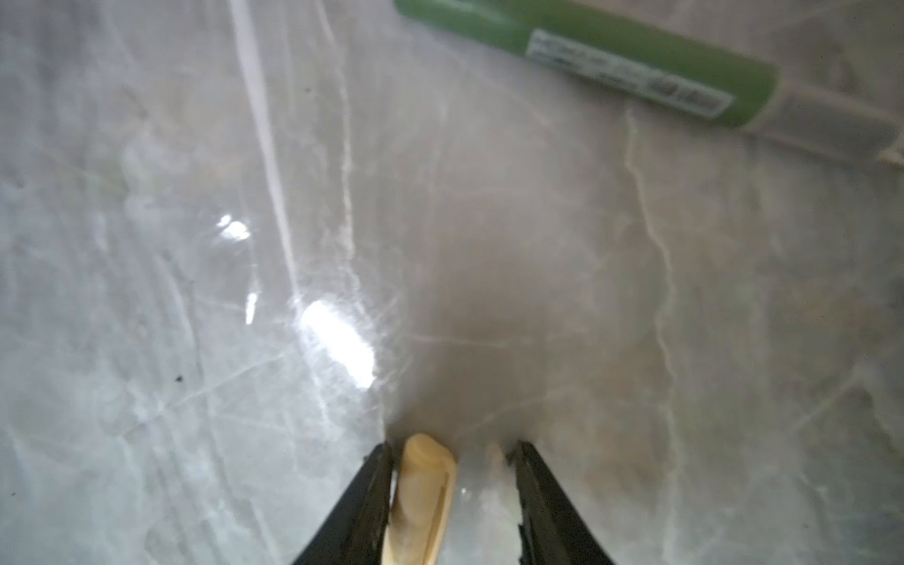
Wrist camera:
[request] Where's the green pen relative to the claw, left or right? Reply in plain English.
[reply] Right for the green pen.
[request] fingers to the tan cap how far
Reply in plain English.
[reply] It's 0.9 centimetres.
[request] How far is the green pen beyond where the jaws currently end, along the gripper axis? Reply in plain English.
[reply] 1.6 centimetres.
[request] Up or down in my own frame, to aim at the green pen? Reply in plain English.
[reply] Up in the wrist-cam view.
